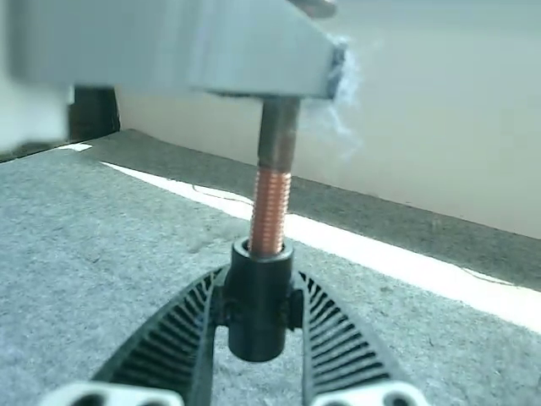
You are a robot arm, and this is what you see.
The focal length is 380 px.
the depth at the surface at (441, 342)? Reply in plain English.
In this image, the depth of the surface at (441, 342) is roughly 11.3 inches.
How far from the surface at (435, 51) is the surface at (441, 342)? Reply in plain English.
The surface at (441, 342) and the surface at (435, 51) sit about 11.6 inches from each other.
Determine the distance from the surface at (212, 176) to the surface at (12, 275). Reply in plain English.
The direct distance between the surface at (212, 176) and the surface at (12, 275) works out to 11.0 inches.
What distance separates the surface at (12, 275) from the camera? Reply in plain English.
Looking through the camera, the surface at (12, 275) is about 13.9 inches away.
